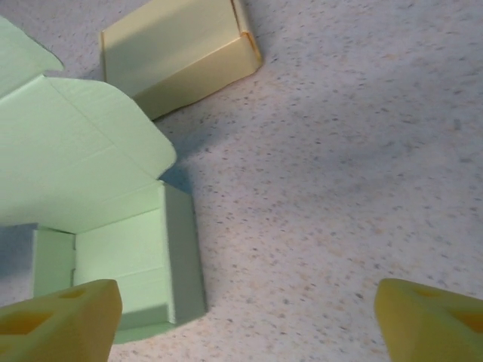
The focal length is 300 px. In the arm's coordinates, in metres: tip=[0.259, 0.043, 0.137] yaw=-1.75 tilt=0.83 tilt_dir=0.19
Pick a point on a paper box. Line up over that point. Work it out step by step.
Paper box: pixel (173, 52)
Going straight down, the gripper lands at: (315, 283)
Error right in the picture: about -0.098 m
Error up in the picture: about 0.192 m
Picture right, in the arm's axes = (cos(yaw), sin(yaw)) = (cos(-1.75), sin(-1.75)) = (-0.178, -0.984)
Picture up, in the arm's axes = (-sin(yaw), cos(yaw)) = (0.984, -0.178)
Move = error right * picture right + error up * picture up = -0.098 * (-0.178, -0.984) + 0.192 * (0.984, -0.178) = (0.206, 0.062) m
Target = tip + move = (0.259, 0.043) + (0.206, 0.062) = (0.465, 0.105) m
Length of the move = sqrt(0.206^2 + 0.062^2) = 0.215 m
Lined up before the move (within 0.02 m)? 0.215 >= 0.02, so no
